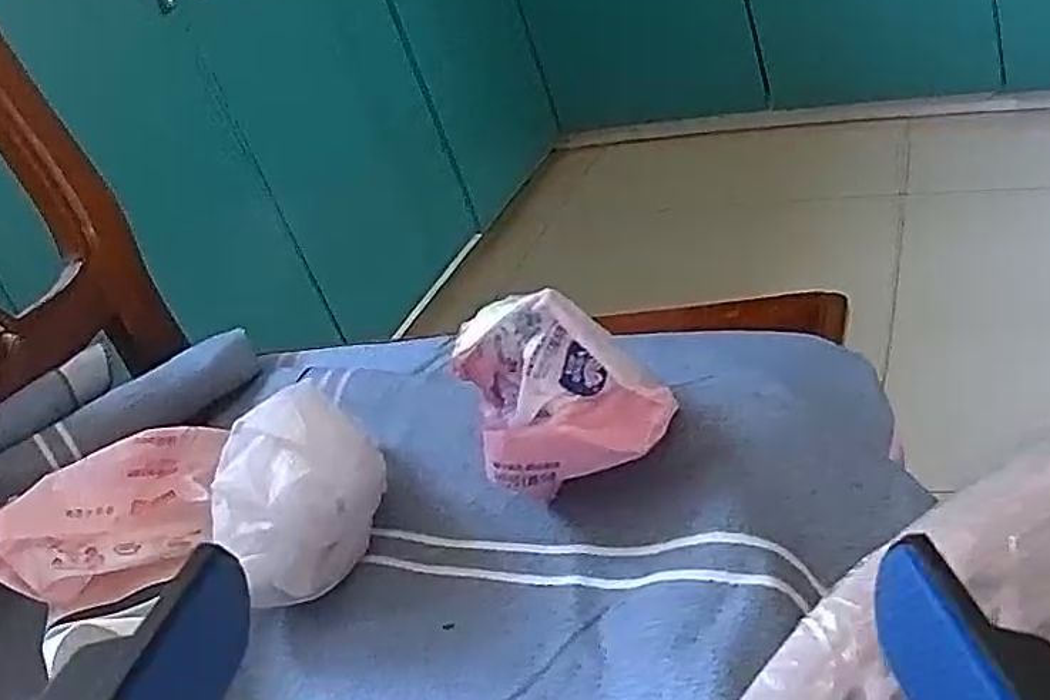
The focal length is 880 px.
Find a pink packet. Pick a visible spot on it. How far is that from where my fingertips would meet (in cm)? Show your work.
Where the fingertips would meet: at (576, 556), depth ≈ 12.9 cm
Pink packet: at (569, 401), depth ≈ 28.1 cm
Forward = object depth − fingertip depth = 28.1 − 12.9 = 15.2 cm
Right of the fingertips ≈ -0.1 cm
Down from the fingertips ≈ -0.9 cm
Total distance = √(forward² + right² + down²) = √(15.2² + (-0.1)² + (-0.9)²) = 15.2 cm
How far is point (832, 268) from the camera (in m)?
1.154
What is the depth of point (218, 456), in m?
0.342
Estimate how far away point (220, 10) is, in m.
0.947
